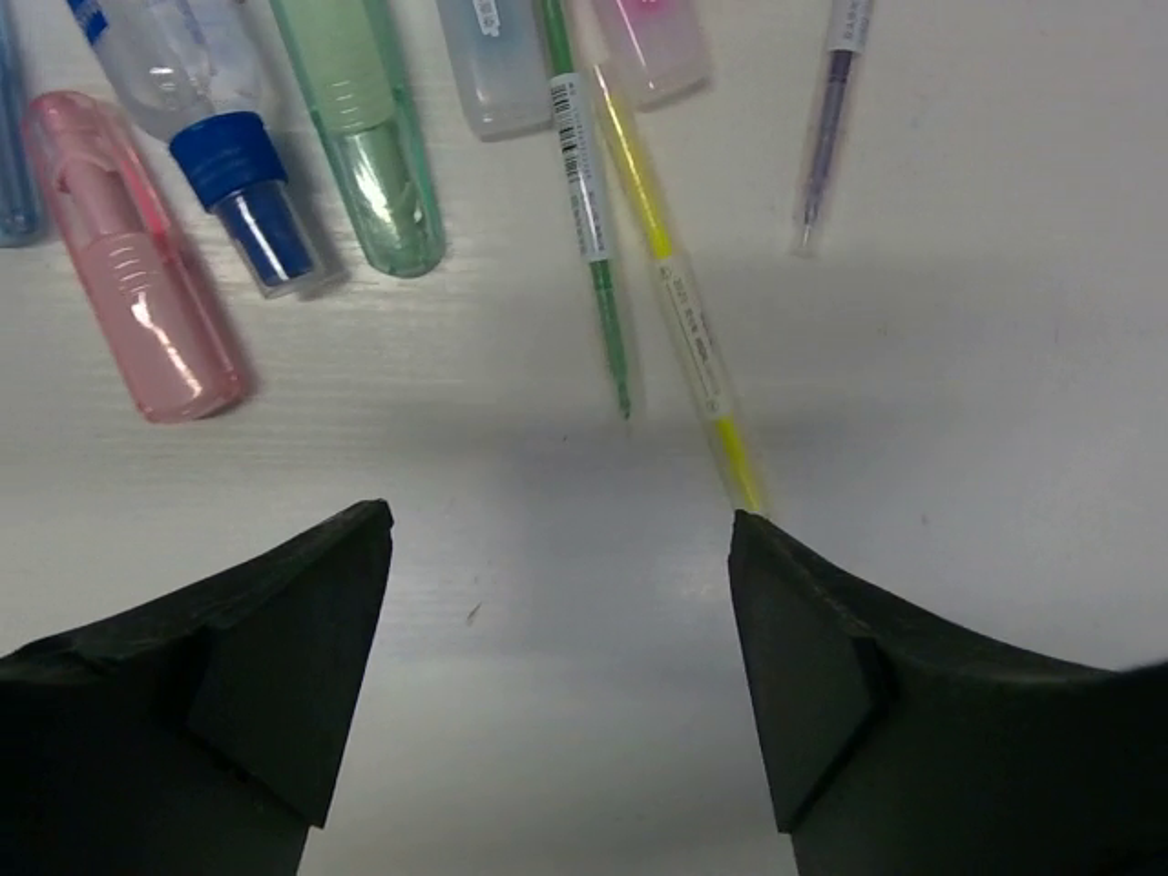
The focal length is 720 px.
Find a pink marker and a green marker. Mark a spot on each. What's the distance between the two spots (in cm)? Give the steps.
Pink marker: pixel (139, 256), depth ≈ 18.0 cm
Green marker: pixel (365, 128), depth ≈ 18.1 cm
Difference in the image plane ≈ 6.6 cm
Depth difference = 18.1 − 18.0 = 0.1 cm
Distance = √(difference in the image plane² + depth difference²) = √(6.6² + 0.1²) = 6.6 cm
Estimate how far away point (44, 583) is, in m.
0.205
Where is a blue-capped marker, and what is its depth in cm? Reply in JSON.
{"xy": [229, 139], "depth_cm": 16.7}
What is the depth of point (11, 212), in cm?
17.9
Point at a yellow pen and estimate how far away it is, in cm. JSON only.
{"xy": [685, 311], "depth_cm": 20.7}
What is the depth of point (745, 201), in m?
0.204
